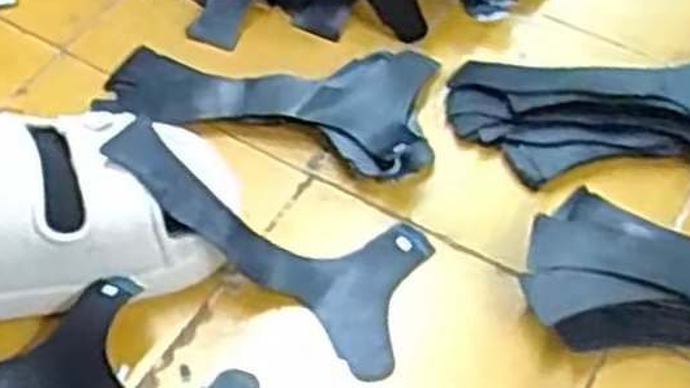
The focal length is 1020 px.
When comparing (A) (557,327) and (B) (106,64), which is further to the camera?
(B) (106,64)

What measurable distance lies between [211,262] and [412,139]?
0.451 feet

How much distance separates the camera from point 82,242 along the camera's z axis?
0.525 meters

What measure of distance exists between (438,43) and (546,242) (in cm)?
19.4

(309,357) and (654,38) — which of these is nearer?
(309,357)

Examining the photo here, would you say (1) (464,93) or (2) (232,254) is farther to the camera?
(1) (464,93)

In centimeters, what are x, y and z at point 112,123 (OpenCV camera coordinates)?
(-12.7, -3.9, 55.6)

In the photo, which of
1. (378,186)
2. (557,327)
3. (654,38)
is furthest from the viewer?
(654,38)

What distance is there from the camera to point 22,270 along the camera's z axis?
20.64 inches

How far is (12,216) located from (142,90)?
0.165 m

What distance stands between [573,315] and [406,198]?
0.412 ft

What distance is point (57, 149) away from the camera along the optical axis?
0.545m

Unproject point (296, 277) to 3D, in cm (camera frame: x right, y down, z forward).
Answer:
(-2.7, 4.7, 56.6)

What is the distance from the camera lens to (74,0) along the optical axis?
28.38 inches

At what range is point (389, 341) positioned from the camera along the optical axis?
0.551m

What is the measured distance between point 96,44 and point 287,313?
0.242 metres

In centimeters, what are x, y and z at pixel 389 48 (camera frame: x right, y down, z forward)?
(2.9, -9.5, 67.5)

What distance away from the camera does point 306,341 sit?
55.2 centimetres

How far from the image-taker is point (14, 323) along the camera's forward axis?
1.833 feet

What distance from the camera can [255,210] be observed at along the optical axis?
60.8 centimetres

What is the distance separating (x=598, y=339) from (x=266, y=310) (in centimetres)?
18.0

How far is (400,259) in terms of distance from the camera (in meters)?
0.581

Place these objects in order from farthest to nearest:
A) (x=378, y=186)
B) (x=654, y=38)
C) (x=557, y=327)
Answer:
(x=654, y=38)
(x=378, y=186)
(x=557, y=327)
